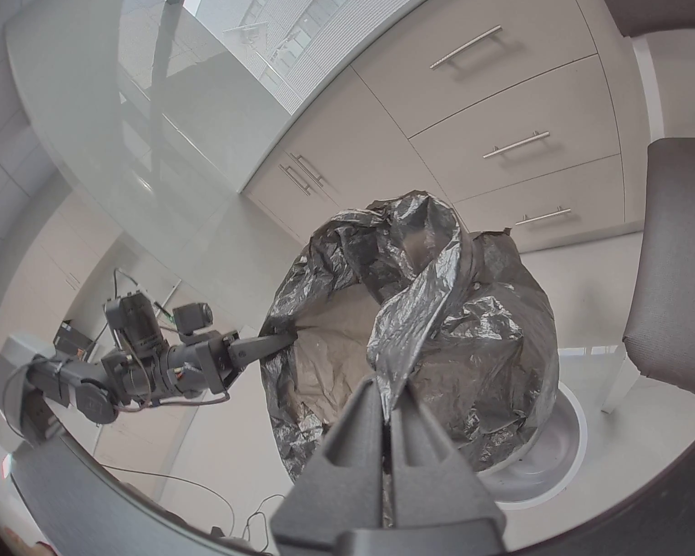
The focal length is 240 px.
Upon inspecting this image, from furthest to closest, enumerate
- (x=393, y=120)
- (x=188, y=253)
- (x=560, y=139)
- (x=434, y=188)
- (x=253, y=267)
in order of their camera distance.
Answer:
(x=253, y=267) → (x=188, y=253) → (x=434, y=188) → (x=393, y=120) → (x=560, y=139)

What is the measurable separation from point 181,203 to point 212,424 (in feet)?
5.509

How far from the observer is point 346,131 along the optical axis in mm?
549

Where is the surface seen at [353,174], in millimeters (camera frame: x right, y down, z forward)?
(14, -309, 670)

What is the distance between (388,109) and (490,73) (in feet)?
0.778

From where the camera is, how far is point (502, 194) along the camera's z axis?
1.622 feet

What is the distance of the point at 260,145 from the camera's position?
106.1cm

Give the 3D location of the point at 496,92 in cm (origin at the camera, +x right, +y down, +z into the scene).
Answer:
(27.6, -35.3, 31.0)

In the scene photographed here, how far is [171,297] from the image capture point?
2.001 meters

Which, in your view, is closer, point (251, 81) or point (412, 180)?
point (412, 180)

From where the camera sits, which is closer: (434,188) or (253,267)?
(434,188)

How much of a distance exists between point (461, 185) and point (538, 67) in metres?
0.335

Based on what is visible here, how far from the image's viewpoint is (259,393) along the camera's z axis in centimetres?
140.4

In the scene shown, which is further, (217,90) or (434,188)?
(217,90)

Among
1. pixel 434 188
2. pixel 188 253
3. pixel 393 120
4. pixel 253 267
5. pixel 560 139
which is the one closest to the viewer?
pixel 560 139

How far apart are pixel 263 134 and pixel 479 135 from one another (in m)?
1.082

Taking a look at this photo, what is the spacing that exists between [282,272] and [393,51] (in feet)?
3.180

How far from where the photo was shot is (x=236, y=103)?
972 mm

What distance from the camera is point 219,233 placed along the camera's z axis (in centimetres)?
94.3

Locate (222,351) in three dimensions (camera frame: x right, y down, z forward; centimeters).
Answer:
(-13.4, 7.9, 23.7)

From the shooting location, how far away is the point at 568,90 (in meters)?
0.227

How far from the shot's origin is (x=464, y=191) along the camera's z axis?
0.544 m

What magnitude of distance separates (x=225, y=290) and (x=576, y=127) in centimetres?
121.8
